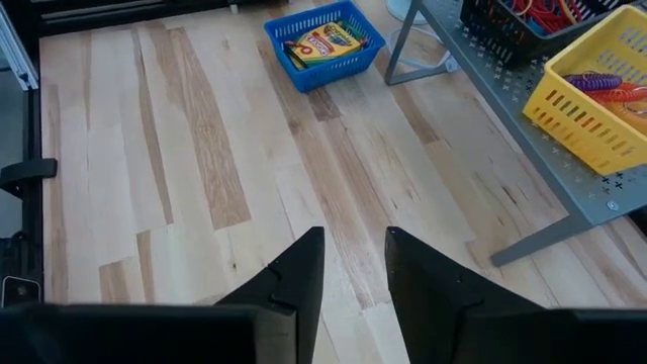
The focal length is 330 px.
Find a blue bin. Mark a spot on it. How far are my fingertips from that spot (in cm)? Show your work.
Where the fingertips would meet: pixel (356, 240), depth ≈ 10.9 cm
Blue bin: pixel (284, 29), depth ≈ 50.3 cm
Ahead = object depth - fingertip depth = 50.3 - 10.9 = 39.4 cm
Right of the fingertips ≈ -7.3 cm
Down from the fingertips ≈ -25.7 cm
Distance = √(ahead² + right² + down²) = √(39.4² + (-7.3)² + (-25.7)²) = 47.6 cm
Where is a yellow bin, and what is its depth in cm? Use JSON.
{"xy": [608, 51], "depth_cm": 33.6}
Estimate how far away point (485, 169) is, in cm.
47.1
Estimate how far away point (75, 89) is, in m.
0.48
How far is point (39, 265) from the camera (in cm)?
36.4
